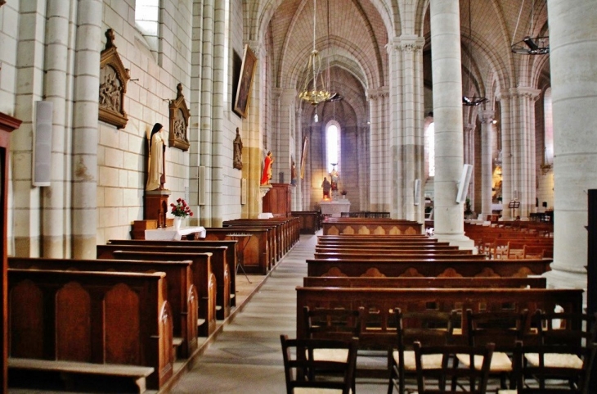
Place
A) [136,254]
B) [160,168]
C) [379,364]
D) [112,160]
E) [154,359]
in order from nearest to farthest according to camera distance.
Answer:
[154,359]
[379,364]
[136,254]
[112,160]
[160,168]

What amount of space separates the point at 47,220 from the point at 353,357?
4.09 meters

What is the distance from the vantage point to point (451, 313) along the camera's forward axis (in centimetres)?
296

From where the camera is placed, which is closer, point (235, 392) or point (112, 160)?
point (235, 392)

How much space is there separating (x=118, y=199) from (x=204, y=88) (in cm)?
447

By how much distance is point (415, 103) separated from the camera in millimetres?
16609

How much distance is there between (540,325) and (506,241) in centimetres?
764

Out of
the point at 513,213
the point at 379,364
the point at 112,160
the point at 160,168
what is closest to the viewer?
the point at 379,364

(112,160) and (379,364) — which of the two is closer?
(379,364)

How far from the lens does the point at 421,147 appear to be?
1688 cm

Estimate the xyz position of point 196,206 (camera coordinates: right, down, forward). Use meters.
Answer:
(-2.44, 0.22, 10.35)

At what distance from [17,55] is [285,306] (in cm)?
460

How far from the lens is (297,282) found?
8148 mm

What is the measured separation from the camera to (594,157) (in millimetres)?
4238

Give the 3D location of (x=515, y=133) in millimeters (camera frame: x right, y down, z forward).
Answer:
(11016, -3236, 21922)

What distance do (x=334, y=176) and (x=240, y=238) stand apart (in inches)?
1012

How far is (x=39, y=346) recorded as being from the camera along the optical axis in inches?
137

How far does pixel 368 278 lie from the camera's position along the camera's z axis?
13.6ft

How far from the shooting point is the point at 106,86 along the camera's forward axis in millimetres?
6613

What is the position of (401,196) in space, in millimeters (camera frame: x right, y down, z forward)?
(4112, -33, 17312)

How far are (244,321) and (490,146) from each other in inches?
966

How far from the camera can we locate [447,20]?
8.88m

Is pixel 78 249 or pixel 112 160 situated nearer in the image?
pixel 78 249
